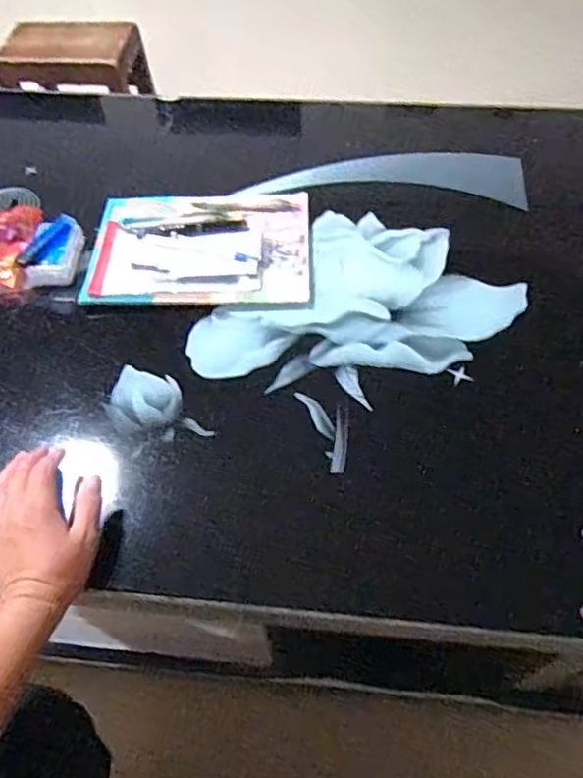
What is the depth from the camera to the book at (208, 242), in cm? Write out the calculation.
Opposite edges: (90, 255), (311, 249)
Physical size parallel to the image plane ≈ 26.9 cm
Size in the image = √((311 - 90)² + (255 - 249)²) = 221 px
Focal length ≈ 600 px
Depth = focal length · physical size / size in the image = 600 · 26.9 / 221 = 73.0 cm
